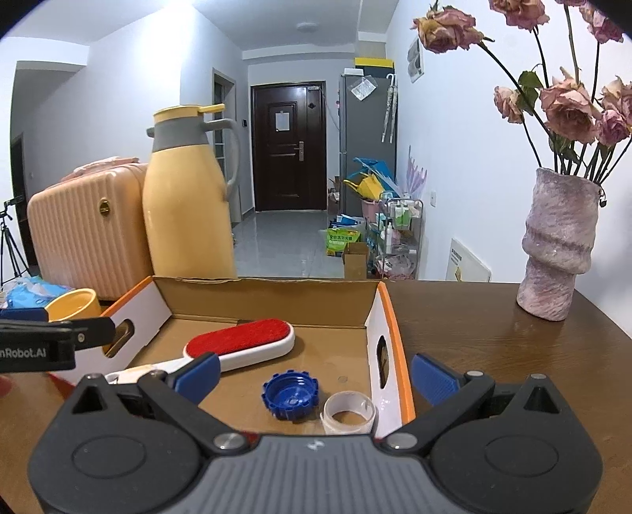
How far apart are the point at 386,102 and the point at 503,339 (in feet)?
9.126

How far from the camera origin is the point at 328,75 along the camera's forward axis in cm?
357.4

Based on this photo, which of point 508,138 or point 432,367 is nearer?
point 432,367

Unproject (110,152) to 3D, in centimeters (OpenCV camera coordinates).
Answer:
(-212.3, -136.2, 223.3)

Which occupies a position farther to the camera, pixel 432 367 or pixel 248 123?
pixel 248 123

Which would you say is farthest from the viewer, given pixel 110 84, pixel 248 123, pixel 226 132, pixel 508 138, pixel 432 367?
pixel 248 123

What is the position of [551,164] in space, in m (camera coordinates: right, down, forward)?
(0.642, -0.331, 0.561)

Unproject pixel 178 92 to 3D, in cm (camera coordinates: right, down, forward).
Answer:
(-124.7, -173.8, 200.7)

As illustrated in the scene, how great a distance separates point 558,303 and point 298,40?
4481mm

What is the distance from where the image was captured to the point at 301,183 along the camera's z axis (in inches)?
170.28

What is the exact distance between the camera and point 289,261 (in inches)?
107.98

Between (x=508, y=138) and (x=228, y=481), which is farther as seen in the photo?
(x=508, y=138)

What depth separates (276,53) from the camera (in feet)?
10.942

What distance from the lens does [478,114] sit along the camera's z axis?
3.090 feet

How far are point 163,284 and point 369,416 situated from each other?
327 mm

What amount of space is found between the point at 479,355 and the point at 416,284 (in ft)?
0.672

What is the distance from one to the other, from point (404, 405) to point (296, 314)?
225 millimetres

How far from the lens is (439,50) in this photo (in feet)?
0.722

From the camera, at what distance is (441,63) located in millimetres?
1179

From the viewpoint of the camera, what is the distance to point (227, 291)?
0.382 m

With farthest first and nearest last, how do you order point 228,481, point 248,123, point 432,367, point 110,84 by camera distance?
point 248,123
point 110,84
point 432,367
point 228,481

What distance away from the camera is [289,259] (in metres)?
2.827

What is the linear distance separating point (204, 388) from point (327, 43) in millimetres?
4721
